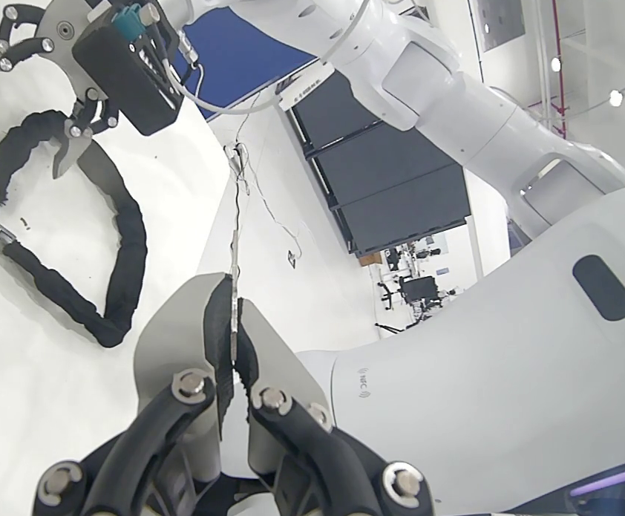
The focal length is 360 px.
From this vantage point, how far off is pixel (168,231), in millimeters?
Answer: 483 mm
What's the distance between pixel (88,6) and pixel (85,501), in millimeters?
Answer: 326 mm
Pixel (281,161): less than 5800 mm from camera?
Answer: yes
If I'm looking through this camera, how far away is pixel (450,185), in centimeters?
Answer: 452.1 cm
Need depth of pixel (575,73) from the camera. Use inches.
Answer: 243.2 in
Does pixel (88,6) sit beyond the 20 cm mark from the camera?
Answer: yes
